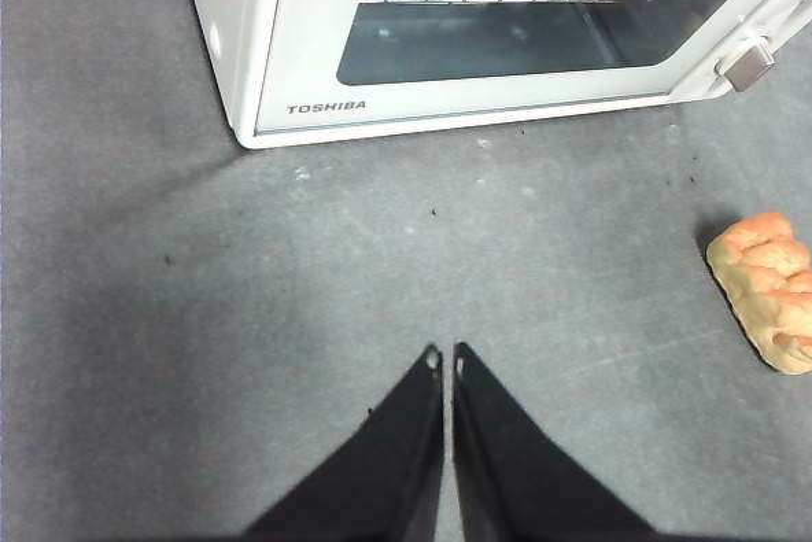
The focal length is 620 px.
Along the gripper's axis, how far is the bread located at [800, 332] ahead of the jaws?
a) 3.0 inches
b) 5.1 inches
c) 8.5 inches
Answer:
c) 8.5 inches
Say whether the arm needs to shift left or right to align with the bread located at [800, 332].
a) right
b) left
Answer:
a) right
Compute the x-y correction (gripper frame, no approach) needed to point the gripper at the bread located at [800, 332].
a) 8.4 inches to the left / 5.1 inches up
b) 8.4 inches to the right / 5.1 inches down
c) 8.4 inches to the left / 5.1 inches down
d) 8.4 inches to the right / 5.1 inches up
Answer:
b) 8.4 inches to the right / 5.1 inches down
